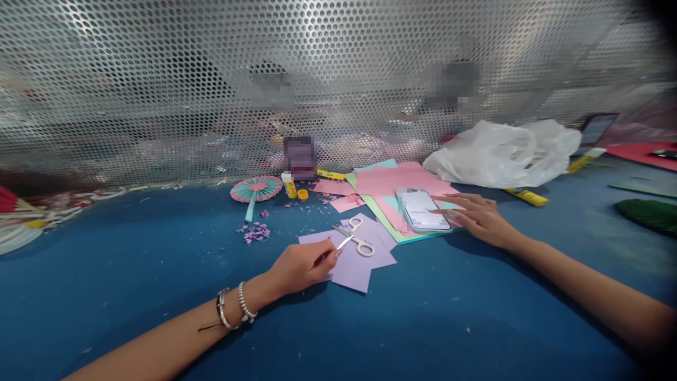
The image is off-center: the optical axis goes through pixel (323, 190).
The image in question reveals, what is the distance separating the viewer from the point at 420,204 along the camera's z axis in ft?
1.212

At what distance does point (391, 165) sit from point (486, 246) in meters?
0.350

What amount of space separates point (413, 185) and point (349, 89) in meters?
0.692

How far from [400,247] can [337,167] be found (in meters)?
0.359

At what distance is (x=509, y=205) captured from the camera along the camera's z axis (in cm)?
38.9

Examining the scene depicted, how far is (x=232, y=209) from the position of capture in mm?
419

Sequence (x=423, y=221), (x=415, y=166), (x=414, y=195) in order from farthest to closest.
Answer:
1. (x=415, y=166)
2. (x=414, y=195)
3. (x=423, y=221)

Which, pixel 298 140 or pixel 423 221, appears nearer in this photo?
pixel 423 221

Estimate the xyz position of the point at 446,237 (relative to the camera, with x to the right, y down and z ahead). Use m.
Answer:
(0.233, 0.118, 0.314)

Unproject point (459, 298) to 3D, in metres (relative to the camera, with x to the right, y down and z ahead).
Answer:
(0.188, 0.200, 0.230)

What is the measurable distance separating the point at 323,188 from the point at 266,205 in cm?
16.4

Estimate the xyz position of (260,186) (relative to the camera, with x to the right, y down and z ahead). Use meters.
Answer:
(-0.183, -0.013, 0.474)

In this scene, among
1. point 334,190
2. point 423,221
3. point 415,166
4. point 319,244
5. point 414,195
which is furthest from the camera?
point 415,166

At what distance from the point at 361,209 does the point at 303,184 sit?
0.198 m

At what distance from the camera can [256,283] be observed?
0.223 metres

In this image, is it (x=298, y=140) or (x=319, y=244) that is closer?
(x=319, y=244)

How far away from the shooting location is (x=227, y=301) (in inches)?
7.99

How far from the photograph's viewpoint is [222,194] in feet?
1.549

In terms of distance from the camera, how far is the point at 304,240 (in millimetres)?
325

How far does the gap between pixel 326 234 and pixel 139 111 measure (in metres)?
0.838

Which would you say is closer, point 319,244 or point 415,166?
point 319,244

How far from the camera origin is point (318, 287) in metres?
0.251

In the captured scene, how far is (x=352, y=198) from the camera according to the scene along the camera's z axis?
0.424 meters
